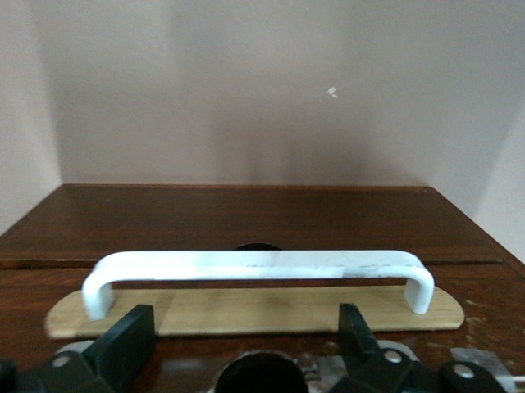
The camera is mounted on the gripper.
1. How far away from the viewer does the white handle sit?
14.0 centimeters
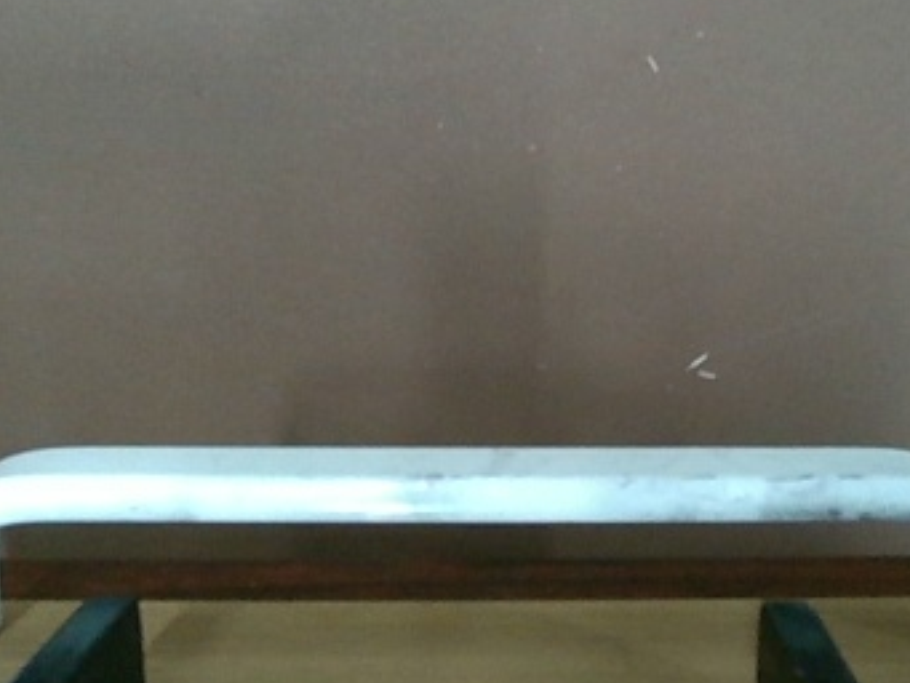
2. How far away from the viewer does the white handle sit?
16.0 centimeters
